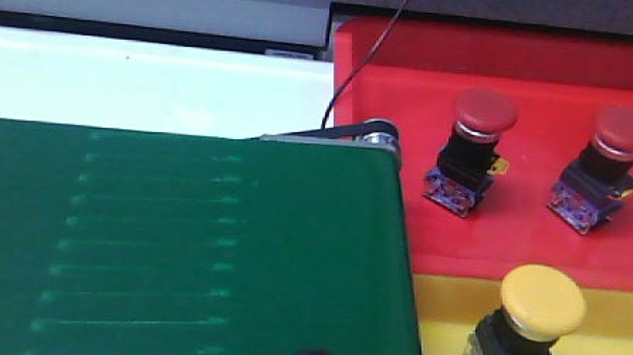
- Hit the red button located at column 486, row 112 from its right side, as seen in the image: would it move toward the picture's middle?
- Yes.
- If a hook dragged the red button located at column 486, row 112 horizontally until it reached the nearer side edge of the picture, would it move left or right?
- Right.
